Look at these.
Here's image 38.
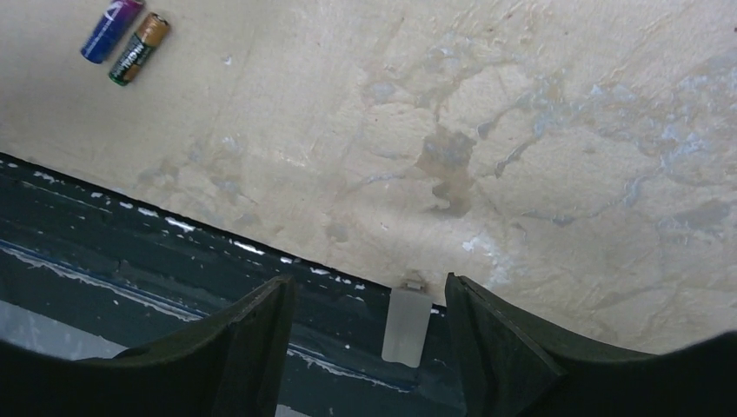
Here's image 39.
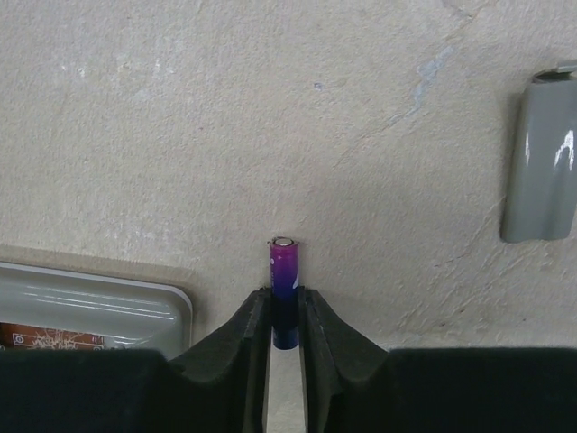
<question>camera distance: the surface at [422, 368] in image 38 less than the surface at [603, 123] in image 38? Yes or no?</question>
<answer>no</answer>
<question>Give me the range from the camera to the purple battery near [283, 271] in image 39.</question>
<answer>The purple battery near [283, 271] in image 39 sits about 0.139 meters away.</answer>
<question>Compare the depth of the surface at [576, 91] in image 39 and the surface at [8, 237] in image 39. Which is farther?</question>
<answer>It's the surface at [8, 237] in image 39.</answer>
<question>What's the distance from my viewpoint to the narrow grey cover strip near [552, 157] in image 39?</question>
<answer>It's about 0.128 meters away.</answer>
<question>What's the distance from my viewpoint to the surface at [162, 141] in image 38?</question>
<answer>I'd estimate 0.214 meters.</answer>
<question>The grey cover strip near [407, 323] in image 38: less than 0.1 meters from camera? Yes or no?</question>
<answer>no</answer>
